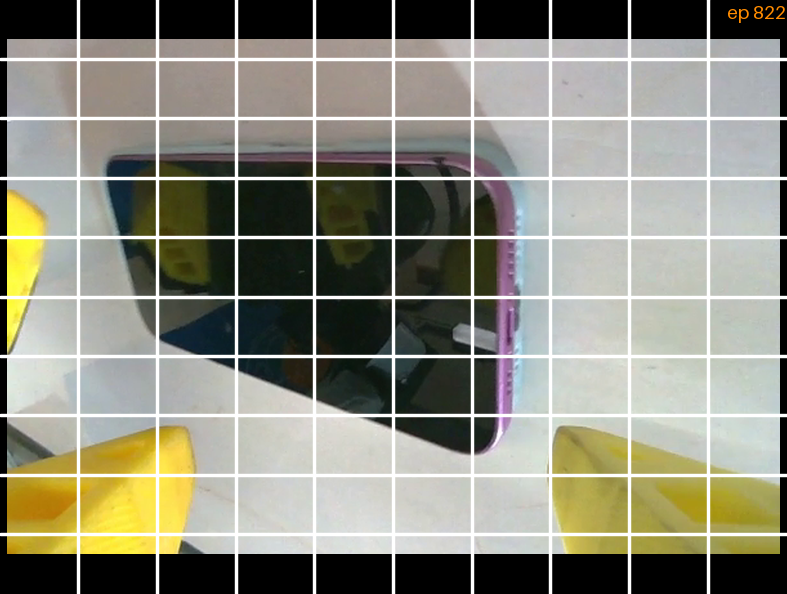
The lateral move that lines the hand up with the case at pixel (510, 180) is 30 mm right.
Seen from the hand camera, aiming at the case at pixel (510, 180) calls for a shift up.
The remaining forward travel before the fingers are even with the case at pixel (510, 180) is 40 mm.
